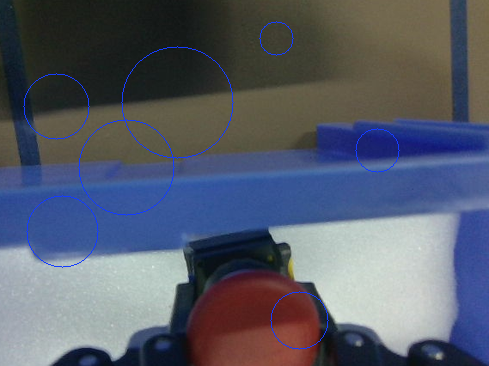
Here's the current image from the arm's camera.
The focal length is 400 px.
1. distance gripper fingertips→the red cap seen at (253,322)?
roughly 45 mm
